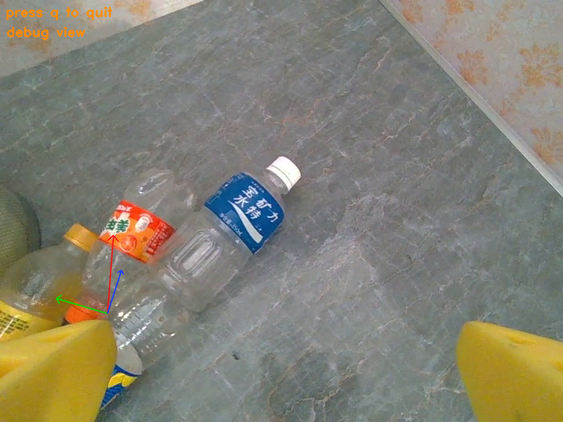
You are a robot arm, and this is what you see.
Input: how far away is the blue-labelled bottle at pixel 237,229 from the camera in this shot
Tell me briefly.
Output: The distance from the camera to the blue-labelled bottle at pixel 237,229 is 0.294 m.
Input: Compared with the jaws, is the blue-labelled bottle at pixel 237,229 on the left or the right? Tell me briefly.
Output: Relative to my fingers, the blue-labelled bottle at pixel 237,229 is on my left.
